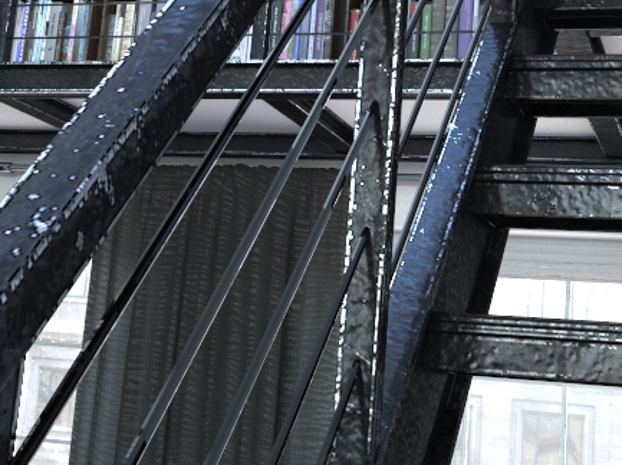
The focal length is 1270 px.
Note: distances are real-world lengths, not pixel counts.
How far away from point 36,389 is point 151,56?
4.30 metres

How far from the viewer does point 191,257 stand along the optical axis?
440cm

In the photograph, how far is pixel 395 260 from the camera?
110 centimetres

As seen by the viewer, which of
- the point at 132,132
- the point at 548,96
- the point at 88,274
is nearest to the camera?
the point at 132,132

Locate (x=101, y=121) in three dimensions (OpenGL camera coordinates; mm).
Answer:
(-96, 51, -579)

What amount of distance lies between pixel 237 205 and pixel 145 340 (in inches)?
21.9

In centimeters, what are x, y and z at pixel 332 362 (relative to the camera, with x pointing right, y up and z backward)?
(7, -42, -422)

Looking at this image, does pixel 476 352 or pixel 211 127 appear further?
pixel 211 127

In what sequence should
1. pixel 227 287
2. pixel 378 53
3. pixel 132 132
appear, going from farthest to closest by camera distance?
1. pixel 378 53
2. pixel 227 287
3. pixel 132 132

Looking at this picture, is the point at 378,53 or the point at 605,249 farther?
the point at 605,249

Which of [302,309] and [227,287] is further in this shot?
[302,309]

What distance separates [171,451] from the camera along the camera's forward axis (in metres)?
4.33

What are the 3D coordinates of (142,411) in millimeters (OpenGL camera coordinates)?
(-569, -599, -4372)

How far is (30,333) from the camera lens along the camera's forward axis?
50 centimetres

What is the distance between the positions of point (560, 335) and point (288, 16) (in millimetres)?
3216

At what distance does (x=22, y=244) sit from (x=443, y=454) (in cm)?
81

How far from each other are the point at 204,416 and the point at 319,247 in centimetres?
68

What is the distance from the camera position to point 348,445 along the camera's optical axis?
3.27ft

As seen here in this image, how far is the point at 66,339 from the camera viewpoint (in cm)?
477

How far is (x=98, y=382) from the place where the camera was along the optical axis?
443cm

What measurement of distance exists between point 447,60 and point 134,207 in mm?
1567

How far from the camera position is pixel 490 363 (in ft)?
3.88

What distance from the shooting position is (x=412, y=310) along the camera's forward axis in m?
1.14
